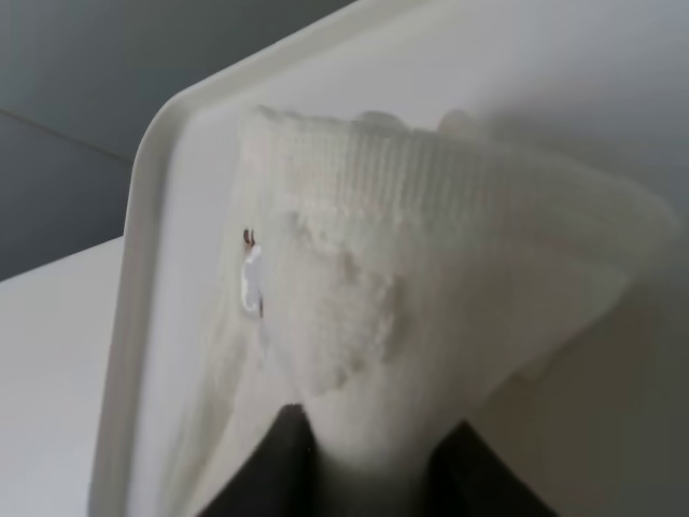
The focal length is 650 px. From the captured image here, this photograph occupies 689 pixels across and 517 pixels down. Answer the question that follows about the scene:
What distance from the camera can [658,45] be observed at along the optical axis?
167 mm

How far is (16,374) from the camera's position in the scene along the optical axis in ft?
1.22

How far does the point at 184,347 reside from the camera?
273 millimetres

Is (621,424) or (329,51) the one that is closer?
(621,424)

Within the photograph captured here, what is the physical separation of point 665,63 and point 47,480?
12.78 inches

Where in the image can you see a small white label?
(250, 282)

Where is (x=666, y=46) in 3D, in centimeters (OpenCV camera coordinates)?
(8.0, -5.4, 16.6)

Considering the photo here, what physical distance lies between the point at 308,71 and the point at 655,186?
0.448 ft

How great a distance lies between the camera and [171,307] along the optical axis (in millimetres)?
283

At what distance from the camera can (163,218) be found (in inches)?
11.75

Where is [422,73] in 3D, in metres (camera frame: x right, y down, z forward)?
(0.025, -0.061, 0.214)

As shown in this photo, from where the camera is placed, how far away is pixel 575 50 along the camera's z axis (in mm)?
182

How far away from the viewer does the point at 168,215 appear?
0.30 meters

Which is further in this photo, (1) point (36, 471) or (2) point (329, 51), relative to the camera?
(1) point (36, 471)

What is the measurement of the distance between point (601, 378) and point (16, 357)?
331 millimetres

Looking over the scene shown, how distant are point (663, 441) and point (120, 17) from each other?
331mm

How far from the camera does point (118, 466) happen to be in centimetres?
28.1
